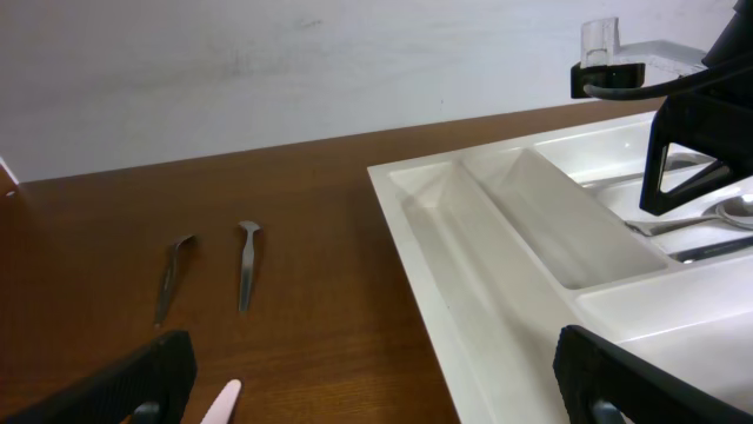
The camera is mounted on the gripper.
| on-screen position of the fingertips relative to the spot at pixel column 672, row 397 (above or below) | Above. |
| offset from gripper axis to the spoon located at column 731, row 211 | Right by 32.6 centimetres, then down by 8.0 centimetres. |
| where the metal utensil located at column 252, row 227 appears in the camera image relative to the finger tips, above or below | Above. |
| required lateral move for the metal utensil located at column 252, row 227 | Left. |
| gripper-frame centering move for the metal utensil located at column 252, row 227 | Left by 14.0 centimetres, then down by 13.0 centimetres. |
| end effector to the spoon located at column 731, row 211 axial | 24.4 centimetres. |
